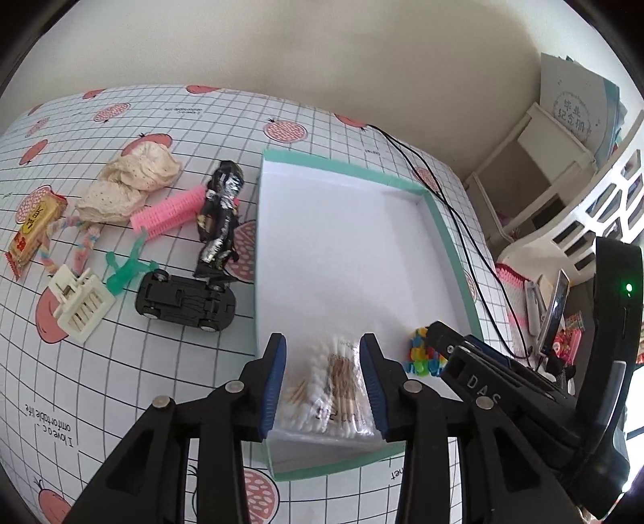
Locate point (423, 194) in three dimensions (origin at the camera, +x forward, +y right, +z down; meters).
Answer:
(0.322, 0.148, -0.121)

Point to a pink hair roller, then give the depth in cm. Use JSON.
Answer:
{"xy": [170, 214], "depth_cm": 17.7}

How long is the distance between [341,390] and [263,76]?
54.7cm

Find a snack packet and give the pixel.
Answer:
[34, 229]

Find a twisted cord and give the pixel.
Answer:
[85,242]

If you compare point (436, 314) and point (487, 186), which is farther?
point (487, 186)

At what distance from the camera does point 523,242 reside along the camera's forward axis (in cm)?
31.7

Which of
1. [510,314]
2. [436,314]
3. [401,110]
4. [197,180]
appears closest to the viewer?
[197,180]

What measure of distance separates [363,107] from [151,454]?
1.915ft

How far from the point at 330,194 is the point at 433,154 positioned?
41.1 centimetres

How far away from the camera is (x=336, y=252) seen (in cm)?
24.3

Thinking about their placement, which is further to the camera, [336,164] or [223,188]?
[336,164]

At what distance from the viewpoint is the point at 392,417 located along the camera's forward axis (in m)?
0.07

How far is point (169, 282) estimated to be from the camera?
0.15m

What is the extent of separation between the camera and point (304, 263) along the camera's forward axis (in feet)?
0.74

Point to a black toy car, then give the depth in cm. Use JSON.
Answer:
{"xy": [184, 299], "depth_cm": 15.2}

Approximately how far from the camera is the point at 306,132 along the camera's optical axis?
33.6 centimetres

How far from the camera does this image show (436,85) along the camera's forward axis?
361mm

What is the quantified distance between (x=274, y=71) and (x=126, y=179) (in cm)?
39.1

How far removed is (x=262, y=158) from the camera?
0.23 metres

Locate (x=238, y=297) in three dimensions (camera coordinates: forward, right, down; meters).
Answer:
(0.192, -0.067, 0.016)

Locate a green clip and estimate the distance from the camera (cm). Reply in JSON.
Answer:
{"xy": [124, 272], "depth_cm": 14.9}
